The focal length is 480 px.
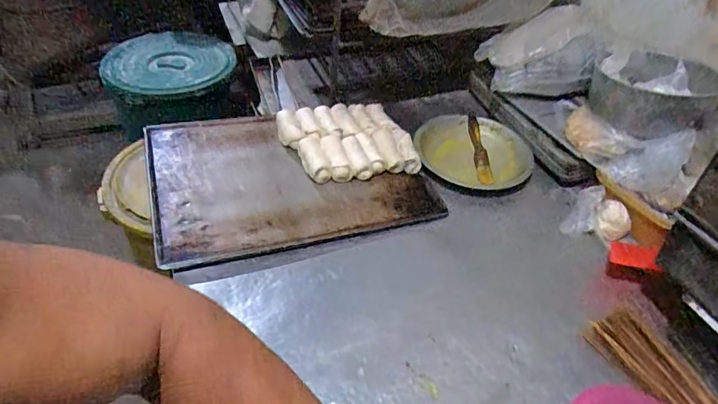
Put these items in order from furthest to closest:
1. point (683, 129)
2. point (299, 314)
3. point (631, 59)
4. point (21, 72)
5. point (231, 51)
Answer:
point (21, 72)
point (231, 51)
point (631, 59)
point (683, 129)
point (299, 314)

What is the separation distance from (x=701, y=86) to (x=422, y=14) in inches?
19.04

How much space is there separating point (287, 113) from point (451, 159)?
31.4cm

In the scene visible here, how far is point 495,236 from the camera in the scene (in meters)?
0.805

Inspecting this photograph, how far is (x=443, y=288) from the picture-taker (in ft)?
2.436

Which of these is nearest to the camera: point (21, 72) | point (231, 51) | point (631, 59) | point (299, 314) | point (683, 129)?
point (299, 314)

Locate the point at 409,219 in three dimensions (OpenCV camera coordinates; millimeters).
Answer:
(83, 29, 785)

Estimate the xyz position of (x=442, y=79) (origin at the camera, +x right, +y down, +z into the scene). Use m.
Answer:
(0.190, -0.280, 1.104)

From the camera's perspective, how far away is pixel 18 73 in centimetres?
184.0

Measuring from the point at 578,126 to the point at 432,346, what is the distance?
466mm

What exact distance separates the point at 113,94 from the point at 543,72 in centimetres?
151.1

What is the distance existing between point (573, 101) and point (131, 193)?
3.403 feet

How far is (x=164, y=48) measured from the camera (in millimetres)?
1710

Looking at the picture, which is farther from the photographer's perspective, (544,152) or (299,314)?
(544,152)

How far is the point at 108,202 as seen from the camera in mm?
1217

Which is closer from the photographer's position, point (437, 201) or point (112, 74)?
point (437, 201)

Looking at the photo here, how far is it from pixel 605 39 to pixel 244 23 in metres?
0.957

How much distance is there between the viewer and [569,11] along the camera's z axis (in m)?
0.942

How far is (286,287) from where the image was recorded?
0.680 m

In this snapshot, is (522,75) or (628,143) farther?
(522,75)

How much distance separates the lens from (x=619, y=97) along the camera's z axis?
80.6cm

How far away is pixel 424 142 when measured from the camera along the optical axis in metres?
0.887

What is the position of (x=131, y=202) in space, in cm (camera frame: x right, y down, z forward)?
(-57.3, 0.0, 121.2)
